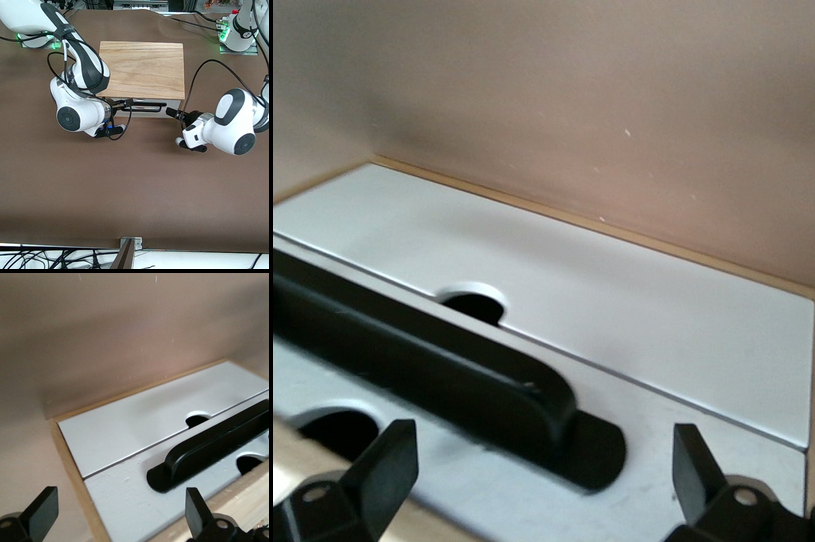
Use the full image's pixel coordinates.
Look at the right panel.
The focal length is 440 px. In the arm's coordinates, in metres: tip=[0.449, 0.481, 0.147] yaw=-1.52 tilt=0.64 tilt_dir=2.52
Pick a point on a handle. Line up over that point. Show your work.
Handle: pixel (406, 350)
Where the gripper would land: (605, 333)
Error right in the image ~ -0.063 m
Error up in the image ~ 0.017 m (measured parallel to the ground, though from here the point appears below the landing spot)
Image right, in the arm's axes = (cos(yaw), sin(yaw)) = (cos(-1.52), sin(-1.52)) = (0.051, -0.999)
Image up, in the arm's axes = (-sin(yaw), cos(yaw)) = (0.999, 0.051)
Move = error right * image right + error up * image up = -0.063 * (0.051, -0.999) + 0.017 * (0.999, 0.051) = (0.014, 0.064) m
New position = tip + move = (0.449, 0.481) + (0.014, 0.064) = (0.463, 0.545) m
Distance to move = sqrt(0.014**2 + 0.064**2) = 0.066 m
Lined up already (within 0.02 m)? 0.066 >= 0.02, so no
